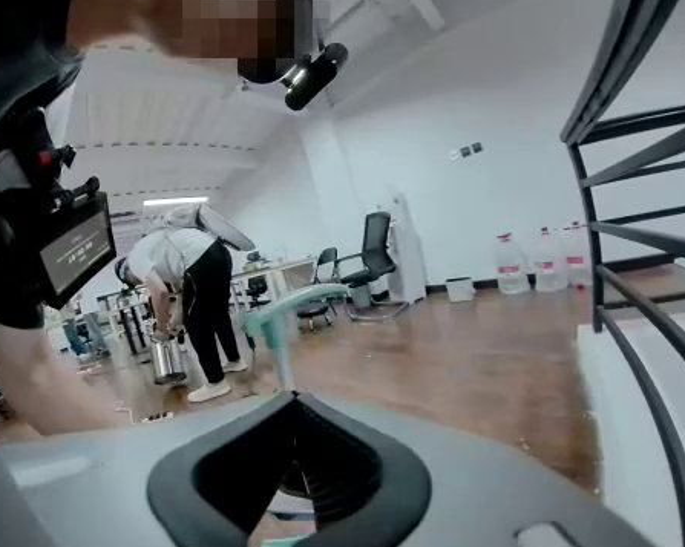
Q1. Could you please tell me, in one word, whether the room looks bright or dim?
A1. Bright.

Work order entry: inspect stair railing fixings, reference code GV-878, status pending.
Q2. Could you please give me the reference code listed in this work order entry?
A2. GV-878

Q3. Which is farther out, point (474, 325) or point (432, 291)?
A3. Point (432, 291) sits farther back.

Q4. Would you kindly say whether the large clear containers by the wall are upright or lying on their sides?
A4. The large clear containers are standing upright.

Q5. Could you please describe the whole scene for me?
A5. This is a bright indoor space with white walls and a brown wood-look floor, seen from behind a dark gripper. A person in a light top and dark trousers is bending over on the left, with desks and chairs behind them. Large clear containers stand along the wall near a black metal railing on the right, and part of another person is close to the camera at the upper left.

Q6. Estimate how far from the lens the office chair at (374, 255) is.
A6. Its depth is about 208 centimeters.

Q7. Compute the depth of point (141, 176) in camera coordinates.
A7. About 267 centimeters from the camera.

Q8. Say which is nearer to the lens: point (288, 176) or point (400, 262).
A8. Point (400, 262) is in front.

